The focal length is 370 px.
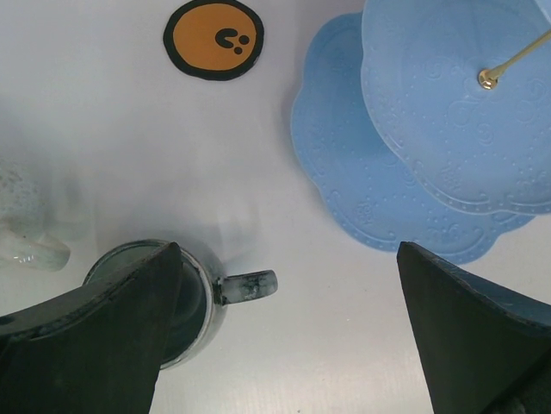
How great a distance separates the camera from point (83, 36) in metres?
0.33

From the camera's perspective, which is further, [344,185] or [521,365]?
[344,185]

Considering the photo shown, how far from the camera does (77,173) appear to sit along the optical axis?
0.32 m

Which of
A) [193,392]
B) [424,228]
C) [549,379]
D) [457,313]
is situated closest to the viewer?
[549,379]

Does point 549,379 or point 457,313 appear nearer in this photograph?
point 549,379

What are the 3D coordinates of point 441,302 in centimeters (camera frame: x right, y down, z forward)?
(4.8, 2.8, 10.5)

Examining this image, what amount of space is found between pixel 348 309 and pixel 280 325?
62 mm

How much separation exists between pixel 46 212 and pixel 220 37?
0.700 ft

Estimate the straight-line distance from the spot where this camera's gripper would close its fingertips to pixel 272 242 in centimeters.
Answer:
17.8

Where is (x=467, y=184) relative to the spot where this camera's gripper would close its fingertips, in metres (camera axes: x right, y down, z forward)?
(0.120, -0.033, 0.086)

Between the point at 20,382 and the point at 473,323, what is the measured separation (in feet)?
0.31

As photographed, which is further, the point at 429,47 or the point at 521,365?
the point at 429,47

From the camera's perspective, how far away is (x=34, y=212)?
0.888 ft

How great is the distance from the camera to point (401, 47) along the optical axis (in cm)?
24.5

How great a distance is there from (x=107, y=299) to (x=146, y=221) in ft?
0.78

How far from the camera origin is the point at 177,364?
22.9cm

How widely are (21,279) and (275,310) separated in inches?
8.15

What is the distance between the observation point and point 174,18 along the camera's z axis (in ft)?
1.12

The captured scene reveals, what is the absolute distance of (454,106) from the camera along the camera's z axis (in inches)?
9.72

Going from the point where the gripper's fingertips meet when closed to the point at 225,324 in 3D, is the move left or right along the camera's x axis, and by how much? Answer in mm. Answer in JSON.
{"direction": "left", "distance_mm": 47}

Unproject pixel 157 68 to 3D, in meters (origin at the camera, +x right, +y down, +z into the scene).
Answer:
(-0.105, -0.123, 0.335)

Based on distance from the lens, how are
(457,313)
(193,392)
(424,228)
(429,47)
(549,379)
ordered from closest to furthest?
(549,379) < (457,313) < (429,47) < (193,392) < (424,228)

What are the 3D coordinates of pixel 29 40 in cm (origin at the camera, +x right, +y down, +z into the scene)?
(-21.1, -14.3, 32.7)

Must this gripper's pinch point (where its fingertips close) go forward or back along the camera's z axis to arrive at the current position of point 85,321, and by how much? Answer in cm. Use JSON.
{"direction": "back", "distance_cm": 6.8}

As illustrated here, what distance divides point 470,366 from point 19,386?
9.4cm

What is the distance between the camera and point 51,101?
0.32 metres

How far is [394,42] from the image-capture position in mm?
244
